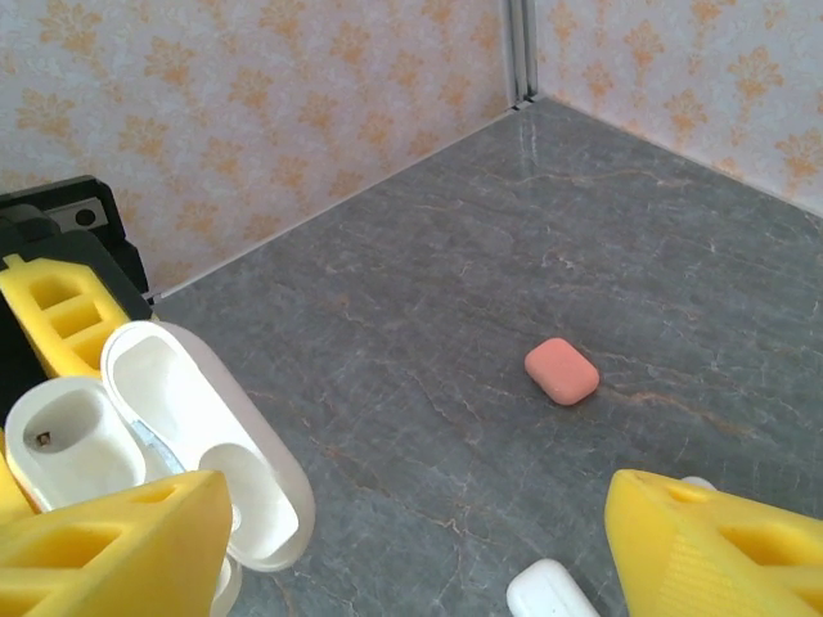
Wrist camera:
Suppose the image is cut in two down the middle and only the right piece is saved. Is the pink case at 562,370 in the saved piece?
A) yes
B) no
A
If a hand at the photo's centre reaches for the opened case at 174,438, does it go left or right?
A) left
B) right
A
